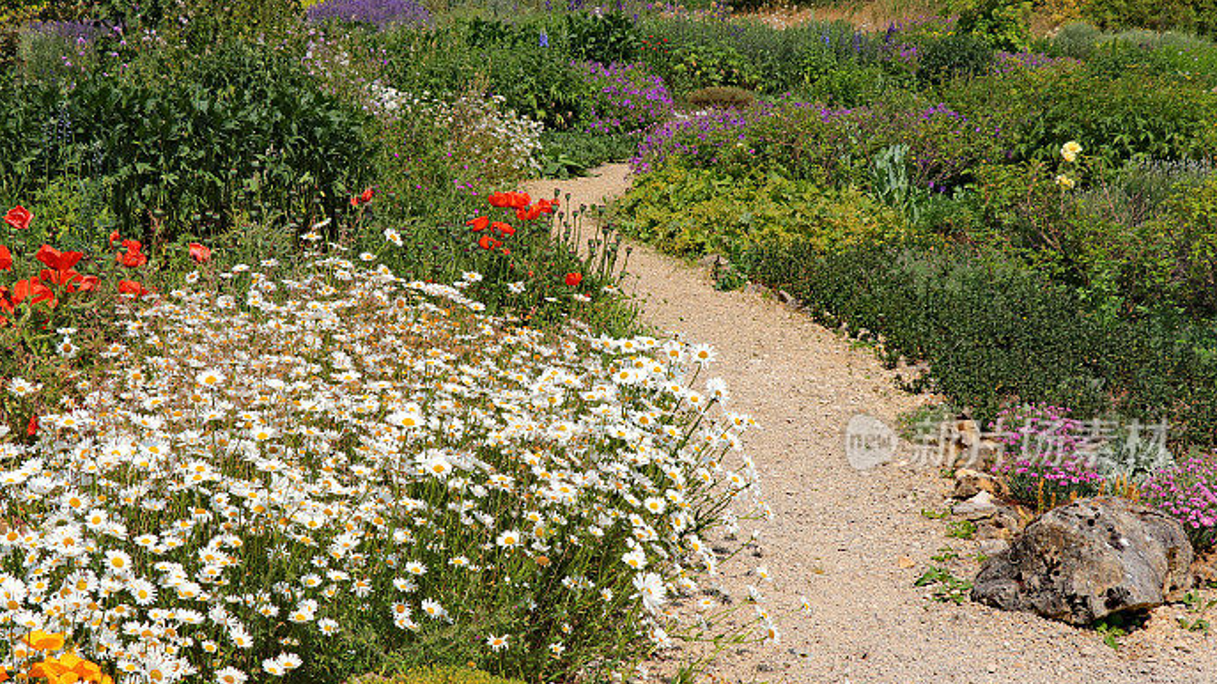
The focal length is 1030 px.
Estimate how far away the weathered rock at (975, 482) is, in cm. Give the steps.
Edge pixels: (953, 483), (1006, 490)
Actual size: about 27.9 cm
Size in the image = sqrt((1006 - 953)^2 + (490 - 483)^2) = 53 px
Distance = focal length * actual size / size in the image = 1030 * 27.9 / 53 = 542.2 cm
